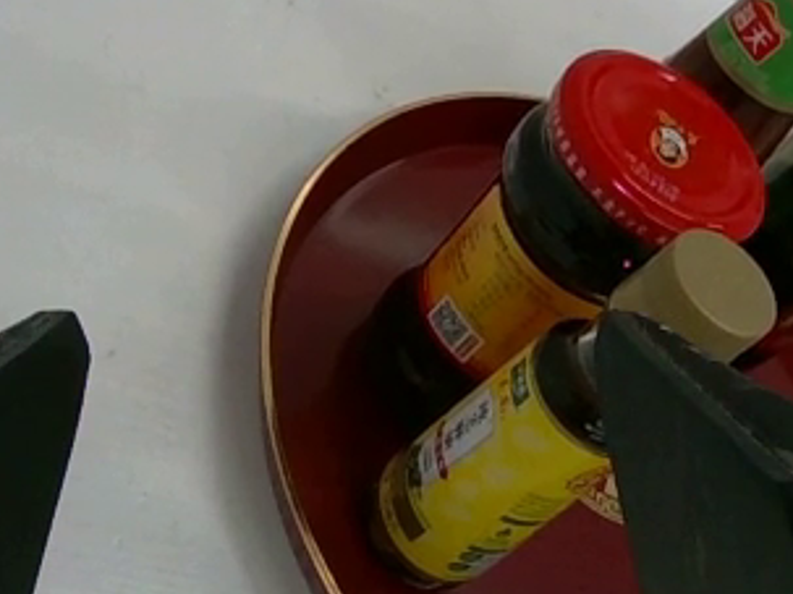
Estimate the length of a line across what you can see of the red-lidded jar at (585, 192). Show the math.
Real span ≈ 13.4 cm
Edges: (375, 315), (723, 112)
Span in pixels = √((723 - 375)² + (315 - 112)²) = 403 px
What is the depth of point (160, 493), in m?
0.302
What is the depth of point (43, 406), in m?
0.132
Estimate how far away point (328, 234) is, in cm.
38.4
